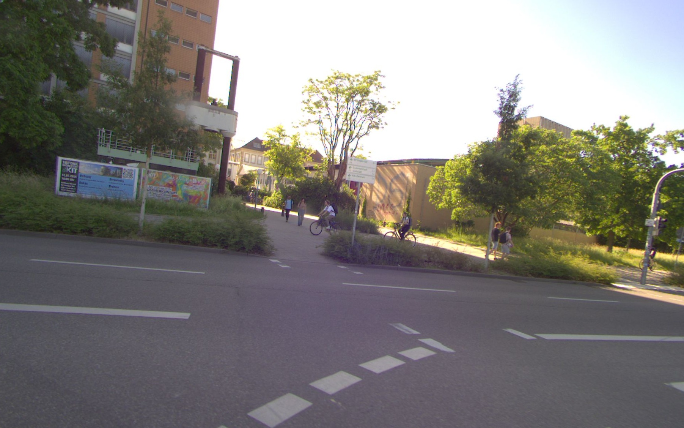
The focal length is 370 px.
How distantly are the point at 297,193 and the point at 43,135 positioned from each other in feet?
94.6

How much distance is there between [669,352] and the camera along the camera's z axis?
605cm

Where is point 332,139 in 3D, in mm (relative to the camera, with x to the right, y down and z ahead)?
(-1248, -9370, 49110)

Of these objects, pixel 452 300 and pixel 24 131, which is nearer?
pixel 452 300

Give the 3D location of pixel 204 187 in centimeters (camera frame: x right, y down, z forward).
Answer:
(-753, -139, 2073)

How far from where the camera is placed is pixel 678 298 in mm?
14427

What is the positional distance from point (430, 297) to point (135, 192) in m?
16.4

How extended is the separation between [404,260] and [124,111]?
9674 mm

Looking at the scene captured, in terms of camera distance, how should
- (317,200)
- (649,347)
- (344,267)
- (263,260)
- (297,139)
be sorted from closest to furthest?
(649,347), (263,260), (344,267), (317,200), (297,139)

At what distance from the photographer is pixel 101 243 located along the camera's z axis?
9.96m

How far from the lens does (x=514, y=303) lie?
28.9 feet

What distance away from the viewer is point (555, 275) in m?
14.7

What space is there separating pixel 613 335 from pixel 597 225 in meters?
32.9

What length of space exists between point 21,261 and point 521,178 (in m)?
14.4

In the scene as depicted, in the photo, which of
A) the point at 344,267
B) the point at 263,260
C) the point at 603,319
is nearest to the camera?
the point at 603,319

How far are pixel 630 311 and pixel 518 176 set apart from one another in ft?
18.0

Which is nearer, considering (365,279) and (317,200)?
(365,279)

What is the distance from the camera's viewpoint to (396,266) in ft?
40.7

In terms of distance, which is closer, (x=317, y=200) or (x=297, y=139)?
(x=317, y=200)

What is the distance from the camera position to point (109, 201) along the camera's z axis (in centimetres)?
1714

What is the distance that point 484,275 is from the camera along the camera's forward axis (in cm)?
1333

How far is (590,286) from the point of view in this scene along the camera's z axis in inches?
587

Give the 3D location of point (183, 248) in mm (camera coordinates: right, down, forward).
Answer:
(-4406, 940, 10486)
